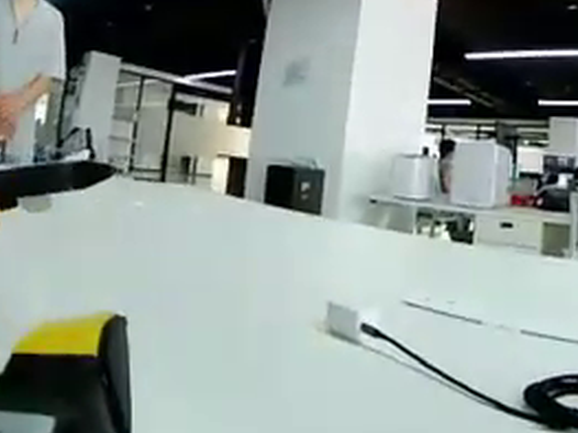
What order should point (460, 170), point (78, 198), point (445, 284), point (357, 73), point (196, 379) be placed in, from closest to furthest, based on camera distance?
point (196, 379) < point (445, 284) < point (78, 198) < point (460, 170) < point (357, 73)

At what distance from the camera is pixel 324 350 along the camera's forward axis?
0.45 metres

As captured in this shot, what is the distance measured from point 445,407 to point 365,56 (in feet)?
10.37

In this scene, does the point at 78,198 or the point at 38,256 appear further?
the point at 78,198

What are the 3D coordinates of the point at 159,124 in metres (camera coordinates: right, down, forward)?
(-1.849, -1.213, 6.274)

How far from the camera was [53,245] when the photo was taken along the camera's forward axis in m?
0.70

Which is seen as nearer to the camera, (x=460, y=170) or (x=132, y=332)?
(x=132, y=332)

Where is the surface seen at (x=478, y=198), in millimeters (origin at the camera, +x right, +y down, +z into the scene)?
(1085, -82, 2534)

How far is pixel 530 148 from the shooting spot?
4.95 metres

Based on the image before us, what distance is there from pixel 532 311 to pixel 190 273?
0.50m

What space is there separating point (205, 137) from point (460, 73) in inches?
128.90

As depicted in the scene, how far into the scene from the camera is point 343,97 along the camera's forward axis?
3169mm

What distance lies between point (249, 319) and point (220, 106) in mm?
5462

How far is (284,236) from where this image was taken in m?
1.14

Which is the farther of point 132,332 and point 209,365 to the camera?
point 132,332

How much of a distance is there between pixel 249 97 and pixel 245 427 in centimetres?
395.4

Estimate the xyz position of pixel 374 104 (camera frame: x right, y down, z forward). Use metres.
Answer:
(0.628, -0.825, 3.317)

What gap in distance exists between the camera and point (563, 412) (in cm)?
28.5

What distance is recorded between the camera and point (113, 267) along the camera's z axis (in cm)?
65.3

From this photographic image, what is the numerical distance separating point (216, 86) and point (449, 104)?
3000mm

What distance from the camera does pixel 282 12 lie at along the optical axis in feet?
11.99

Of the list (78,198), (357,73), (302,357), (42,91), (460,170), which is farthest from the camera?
(357,73)

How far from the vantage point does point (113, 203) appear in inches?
49.73
